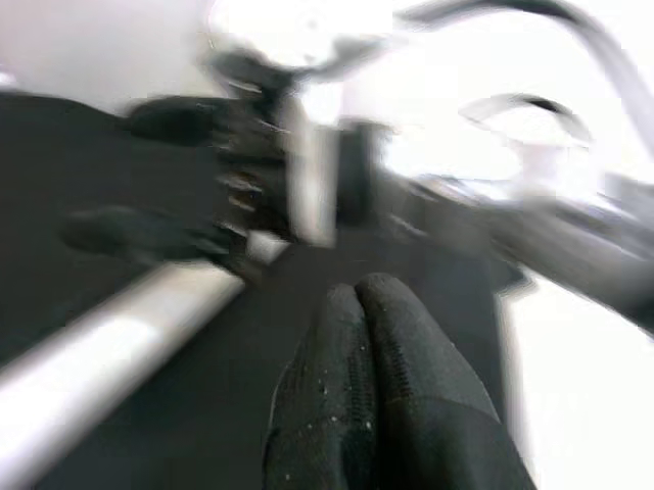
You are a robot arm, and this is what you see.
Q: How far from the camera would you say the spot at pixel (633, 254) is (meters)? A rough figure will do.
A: The spot at pixel (633, 254) sits about 0.17 m away.
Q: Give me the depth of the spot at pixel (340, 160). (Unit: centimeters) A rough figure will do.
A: Depth: 18 cm.
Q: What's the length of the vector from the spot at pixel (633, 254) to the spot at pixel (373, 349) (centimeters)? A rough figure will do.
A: That's roughly 16 cm.
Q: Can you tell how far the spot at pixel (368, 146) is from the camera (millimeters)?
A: Maybe 179 mm.
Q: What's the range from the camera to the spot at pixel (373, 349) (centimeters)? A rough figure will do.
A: The camera is 7 cm from the spot at pixel (373, 349).
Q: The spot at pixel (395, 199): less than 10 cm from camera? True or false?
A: false
